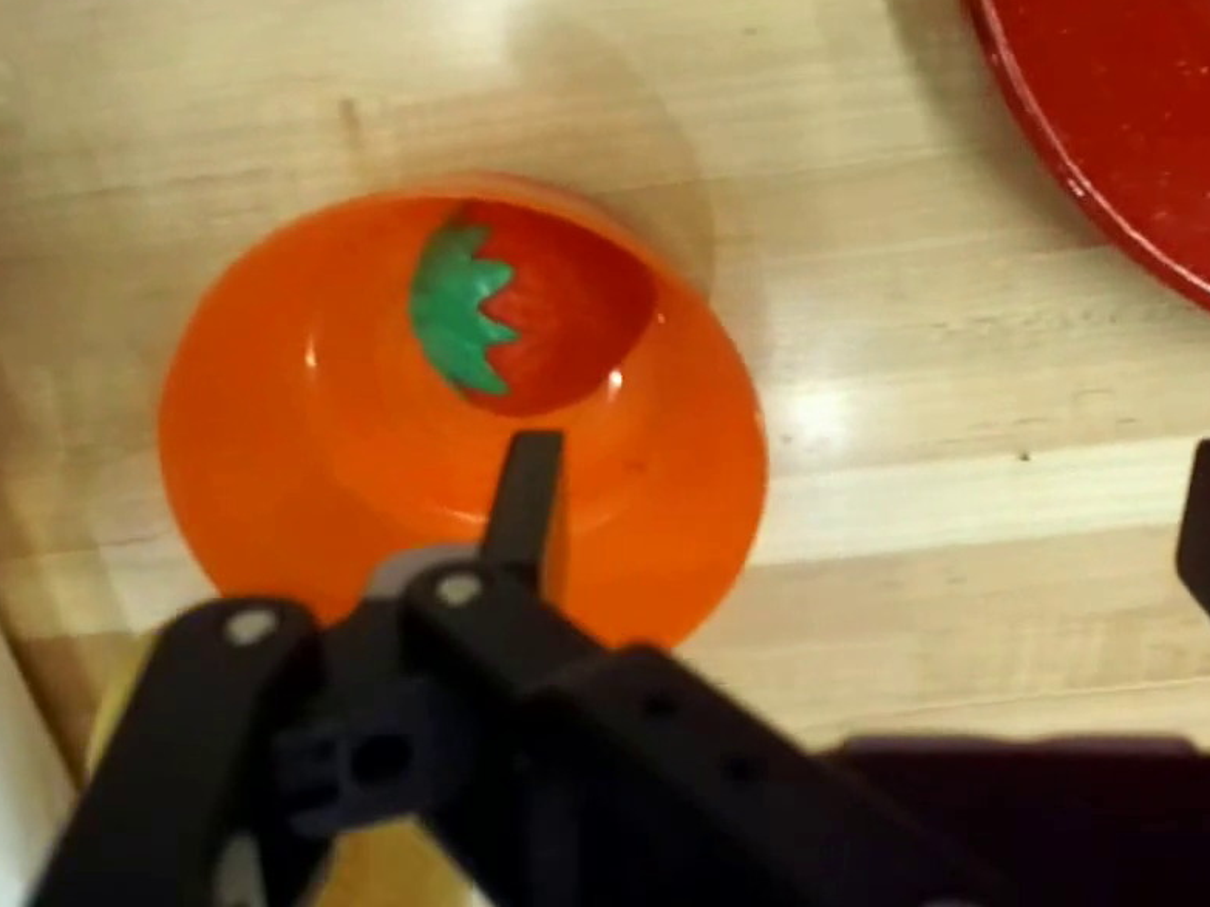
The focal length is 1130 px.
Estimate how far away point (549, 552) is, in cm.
12.6
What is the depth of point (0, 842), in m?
0.269
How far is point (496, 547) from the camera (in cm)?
12.3
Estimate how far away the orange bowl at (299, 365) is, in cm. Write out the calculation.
Real size: about 12.0 cm
Edges: (165, 374), (765, 428)
Apparent size = sqrt((765 - 165)^2 + (428 - 374)^2) = 602 px
Distance = focal length * real size / apparent size = 1130 * 12.0 / 602 = 22.5 cm
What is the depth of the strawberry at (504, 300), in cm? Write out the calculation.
Real size: about 5.0 cm
Edges: (420, 253), (619, 365)
Apparent size = sqrt((619 - 420)^2 + (365 - 253)^2) = 228 px
Distance = focal length * real size / apparent size = 1130 * 5.0 / 228 = 24.8 cm
